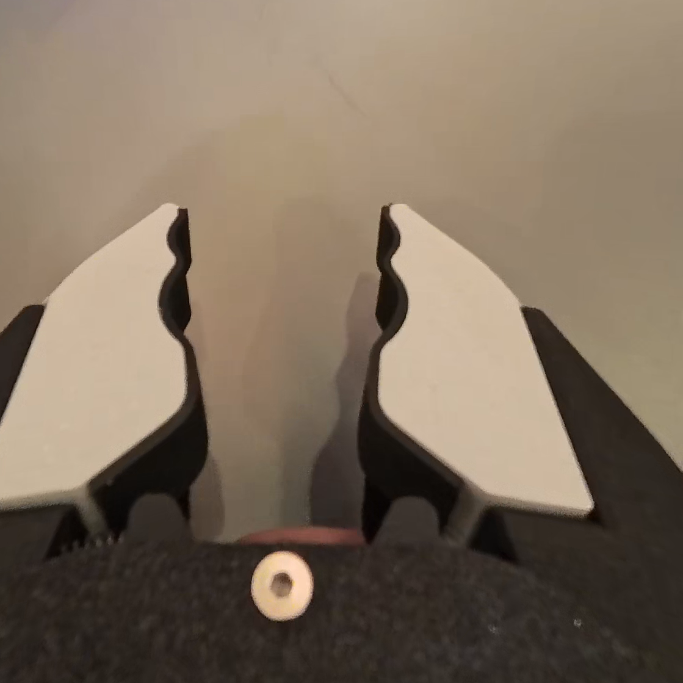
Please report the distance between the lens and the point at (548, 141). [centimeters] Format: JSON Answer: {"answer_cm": 17.0}
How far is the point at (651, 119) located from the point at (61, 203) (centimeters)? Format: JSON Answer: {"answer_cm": 24.8}
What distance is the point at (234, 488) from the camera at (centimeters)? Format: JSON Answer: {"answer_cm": 16.7}
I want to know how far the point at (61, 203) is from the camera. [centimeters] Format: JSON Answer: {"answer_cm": 22.0}
